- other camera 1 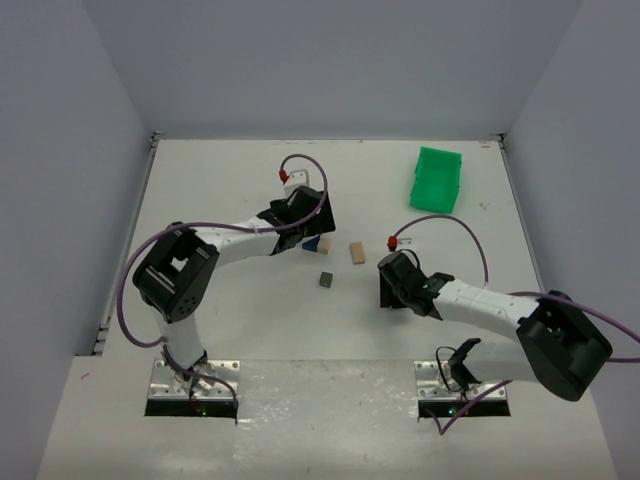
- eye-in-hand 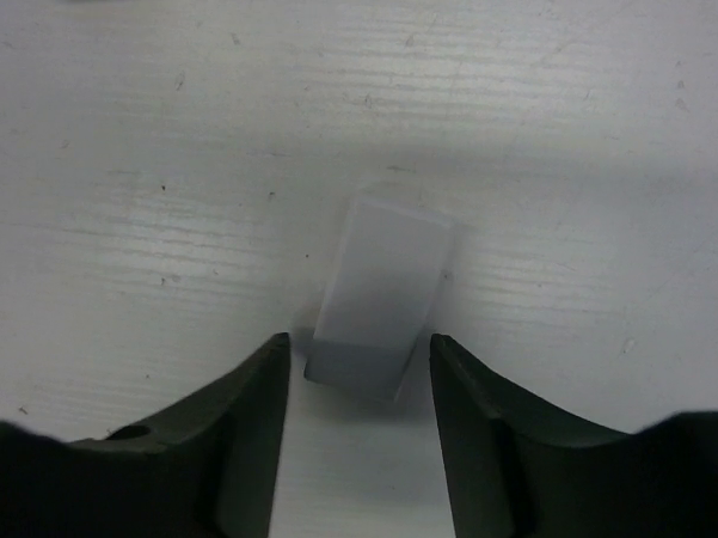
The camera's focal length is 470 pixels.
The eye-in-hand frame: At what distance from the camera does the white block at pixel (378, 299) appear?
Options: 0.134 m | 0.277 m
0.134 m
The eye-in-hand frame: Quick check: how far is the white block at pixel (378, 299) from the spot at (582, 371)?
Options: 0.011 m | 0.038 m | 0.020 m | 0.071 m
0.071 m
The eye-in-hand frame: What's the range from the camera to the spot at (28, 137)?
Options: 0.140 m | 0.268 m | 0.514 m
0.140 m
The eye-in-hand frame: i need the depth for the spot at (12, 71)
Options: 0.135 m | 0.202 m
0.135 m
